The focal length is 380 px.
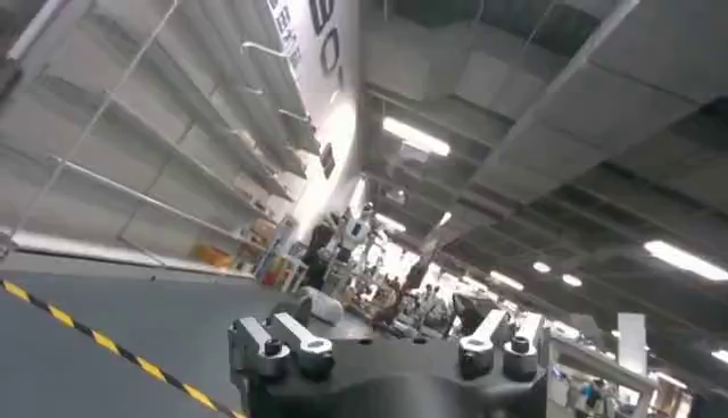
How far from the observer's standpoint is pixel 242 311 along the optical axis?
2.669m

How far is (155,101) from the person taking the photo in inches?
78.19

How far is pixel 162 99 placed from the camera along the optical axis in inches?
80.10
